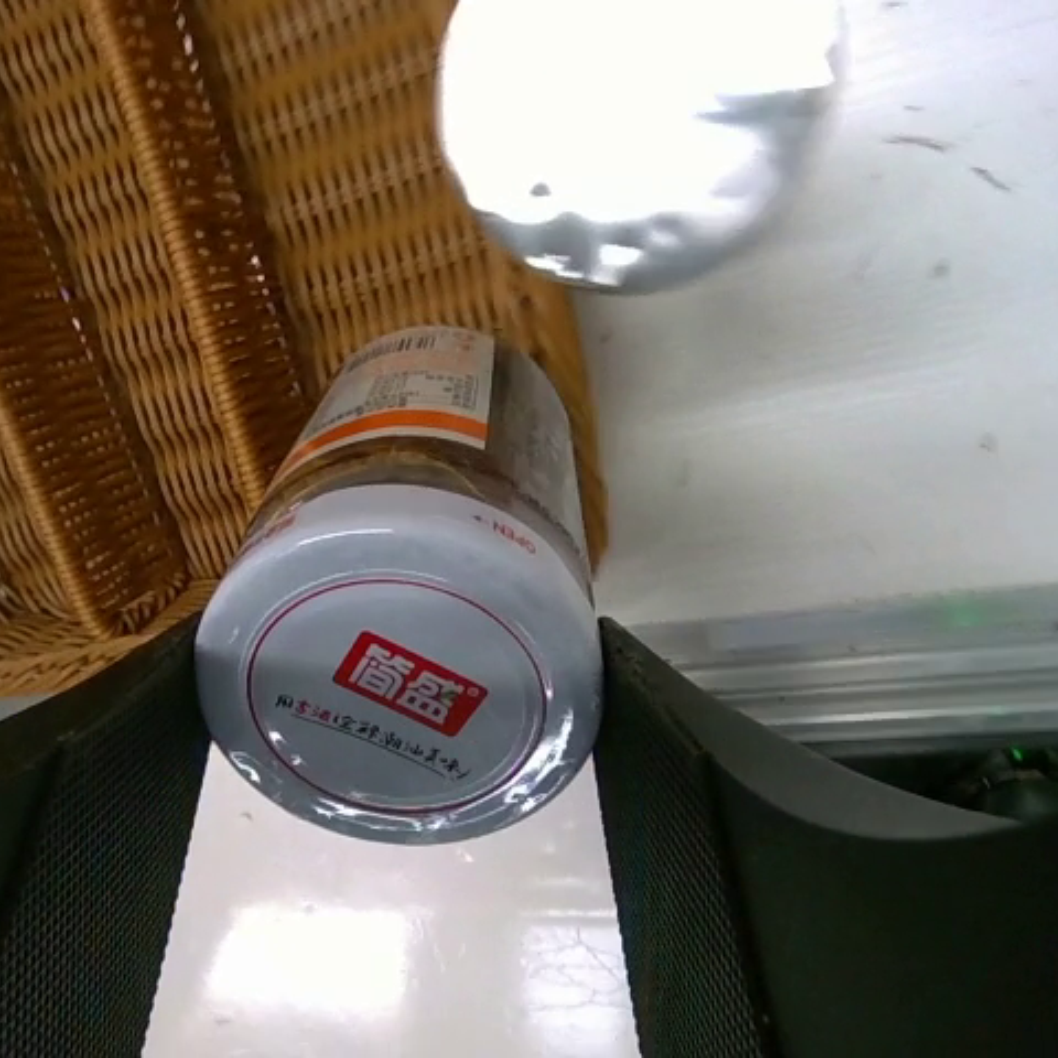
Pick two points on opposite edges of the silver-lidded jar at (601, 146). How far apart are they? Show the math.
Actual size ≈ 5.5 cm
Edge pixels: (444, 146), (810, 146)
Apparent size = 810 - 444 = 366 px
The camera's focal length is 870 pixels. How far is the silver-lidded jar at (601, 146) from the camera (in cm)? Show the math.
Distance from the camera = focal length × actual size / apparent size = 870 × 5.5 / 366 = 13.1 cm
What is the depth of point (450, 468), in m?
0.12
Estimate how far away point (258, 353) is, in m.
0.28
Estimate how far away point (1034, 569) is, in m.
0.27
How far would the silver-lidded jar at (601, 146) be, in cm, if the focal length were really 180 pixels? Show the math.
Distance from the camera = focal length × actual size / apparent size = 180 × 5.5 / 366 = 2.7 cm
